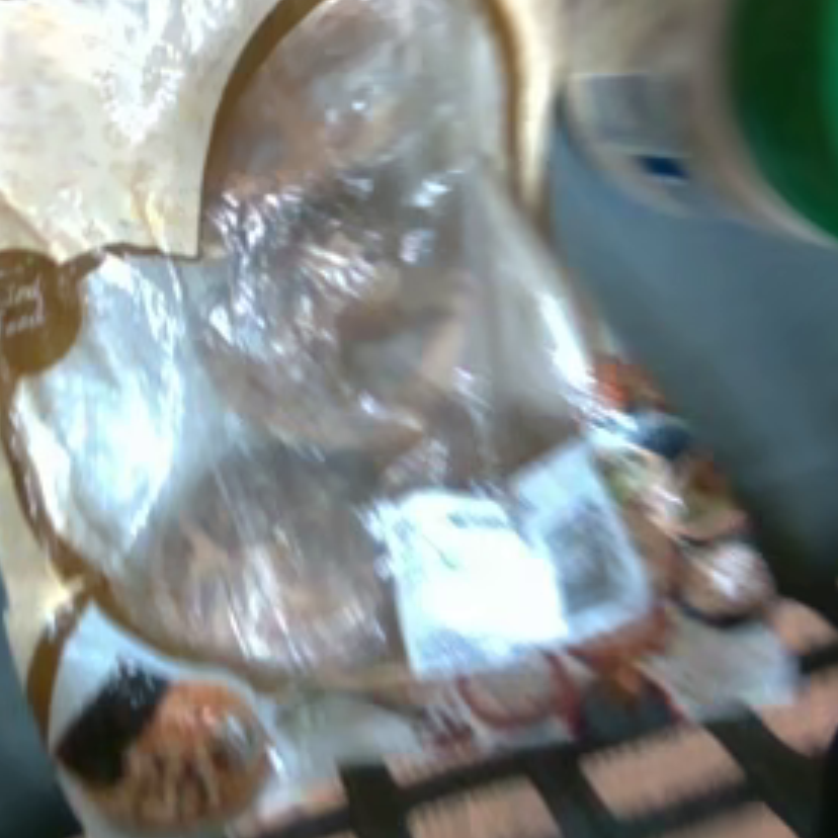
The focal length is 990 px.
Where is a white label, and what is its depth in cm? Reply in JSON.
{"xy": [481, 611], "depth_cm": 18.7}
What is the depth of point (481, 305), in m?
0.177
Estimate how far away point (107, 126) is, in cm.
16.6
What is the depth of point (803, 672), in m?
0.200
